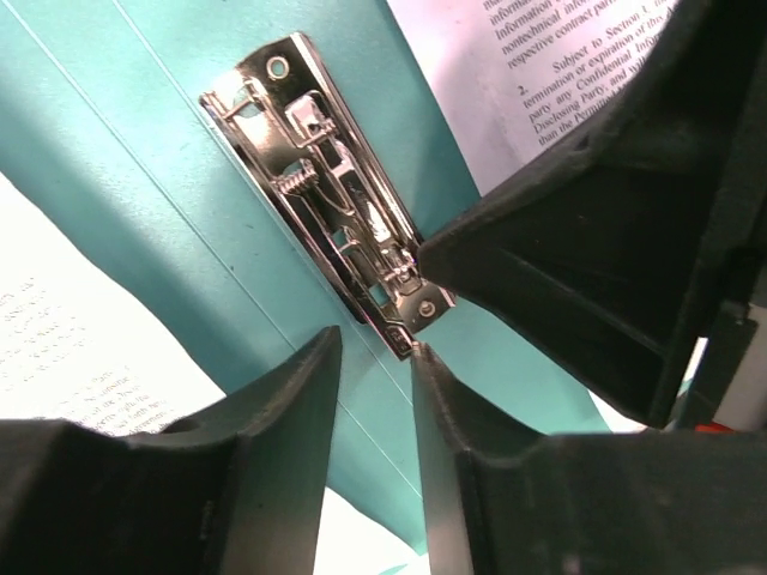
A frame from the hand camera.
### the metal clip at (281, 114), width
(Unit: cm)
3.3

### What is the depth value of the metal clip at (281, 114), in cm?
12.8

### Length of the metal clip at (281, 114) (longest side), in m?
0.098

